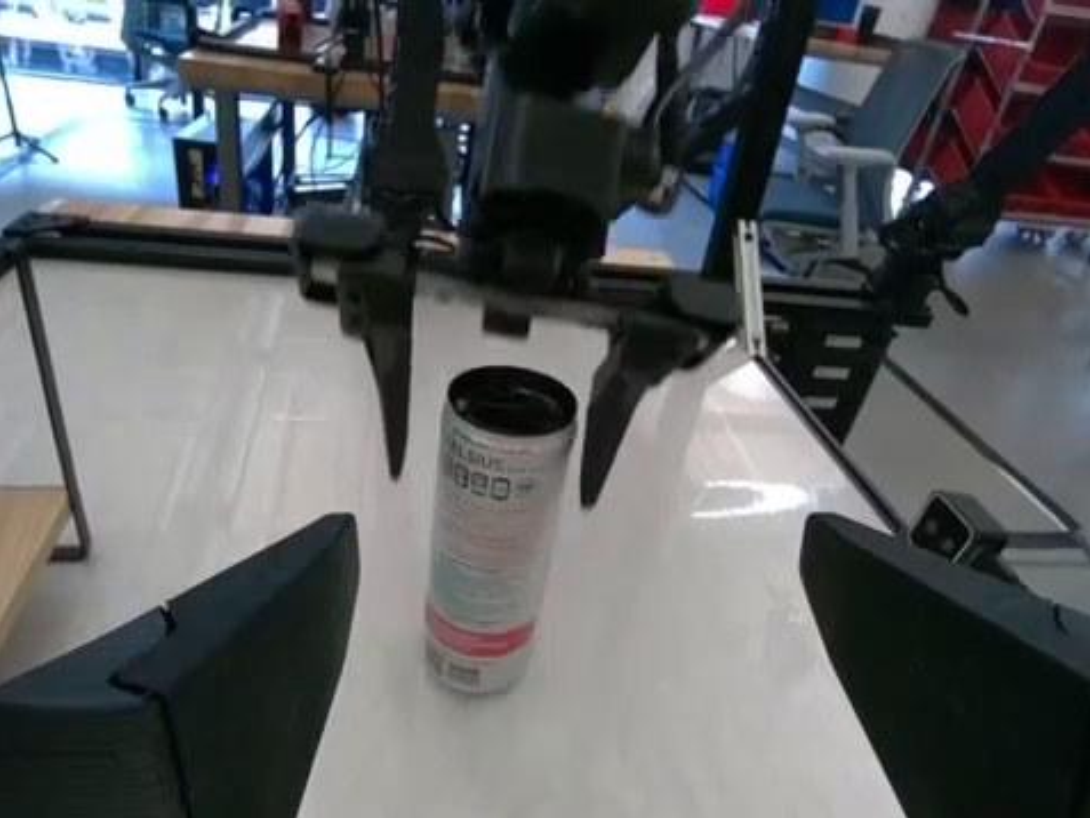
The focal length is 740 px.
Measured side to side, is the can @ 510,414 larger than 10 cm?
No.
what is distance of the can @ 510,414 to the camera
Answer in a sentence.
From the lens, the can @ 510,414 is about 29.4 cm away.
